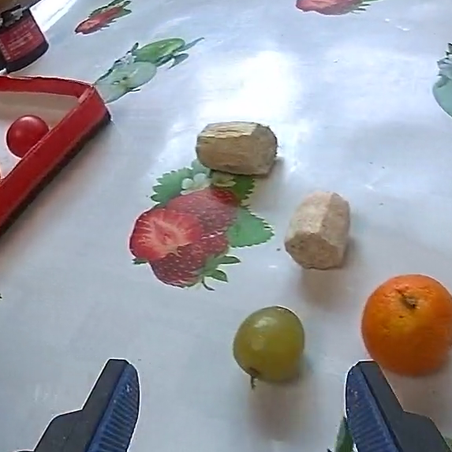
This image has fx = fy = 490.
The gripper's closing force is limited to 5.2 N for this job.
With the gripper opened to 11 millimetres, will the green grape at (x=268, y=343) fit between the fingers? Answer yes or no.
=> no
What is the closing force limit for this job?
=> The closing force limit is 5.2 N.
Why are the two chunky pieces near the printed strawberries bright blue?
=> They aren't blue; both pieces are beige.
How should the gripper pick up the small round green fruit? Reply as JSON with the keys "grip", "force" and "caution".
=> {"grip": "close both fingers evenly around its sides", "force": "light", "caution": "avoid squashing it or letting it roll away"}
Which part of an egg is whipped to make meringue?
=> The egg white
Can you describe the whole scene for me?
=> A gripper with two dark fingers is over a pale table covering printed with fruit. In front of it are a round green fruit, an orange fruit and two beige, rough-looking chunks. A red-edged container with a small red ball-like item in it is at the left, near a dark jar-like object.
